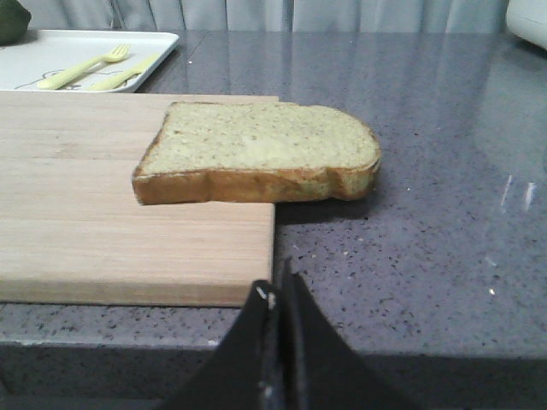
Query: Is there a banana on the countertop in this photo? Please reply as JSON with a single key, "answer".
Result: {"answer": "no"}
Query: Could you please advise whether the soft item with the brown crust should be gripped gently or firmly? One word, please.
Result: Gently
Query: Along the viewing direction, how far away is pixel column 432, row 315 (inches)?
Result: The depth is 7 inches.
Query: Estimate the distance from the camera to the wooden cutting board seen at column 103, row 214. Answer in inches.
Result: I'd say 9 inches.
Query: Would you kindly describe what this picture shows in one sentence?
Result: A slice of bread rests partly on a wooden cutting board on a dark speckled countertop, with pale yellow-green cutlery on a white tray behind it.
Query: I want to know how far the bread seen at column 261, row 149 is from the camera. Answer in inches.
Result: Somewhere near 10 inches.
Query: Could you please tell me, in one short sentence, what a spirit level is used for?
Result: A spirit level is used to check whether a surface is level or upright.
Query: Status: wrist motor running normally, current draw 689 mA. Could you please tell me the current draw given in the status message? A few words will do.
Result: It is 689 mA.
Query: Of the two, pixel column 509, row 243 and pixel column 315, row 112, which one is farther back?
Result: It's pixel column 315, row 112.
